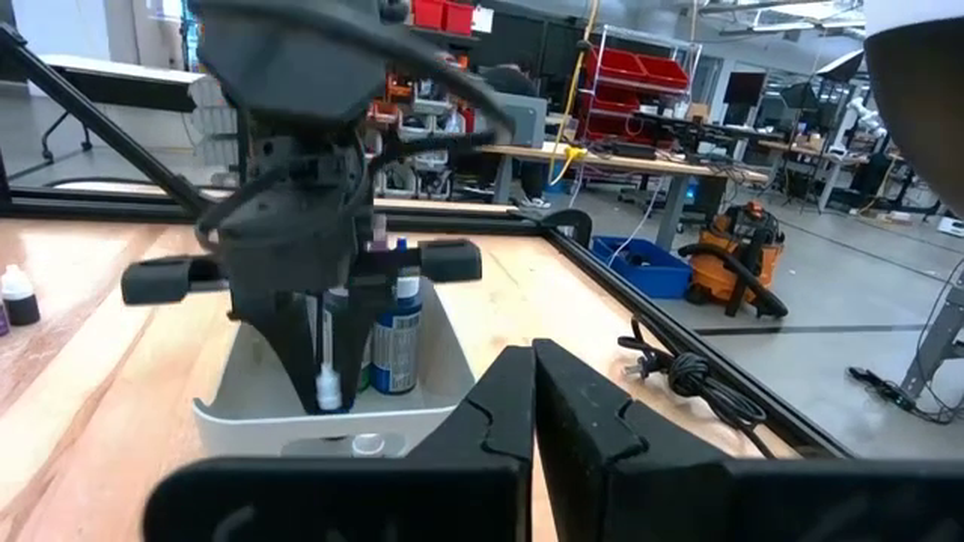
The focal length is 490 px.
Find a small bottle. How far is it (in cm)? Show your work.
Location: (15, 280)
Endpoints: (9, 265), (26, 324)
Apparent size = √((26 − 9)² + (324 − 265)²) = 61 px
Physical size ≈ 4.8 cm
Depth = focal length × physical size ÷ apparent size = 490 × 4.8 ÷ 61 = 38.6 cm
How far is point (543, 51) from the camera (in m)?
4.301
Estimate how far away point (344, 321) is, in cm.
26.7
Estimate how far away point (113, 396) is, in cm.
32.9
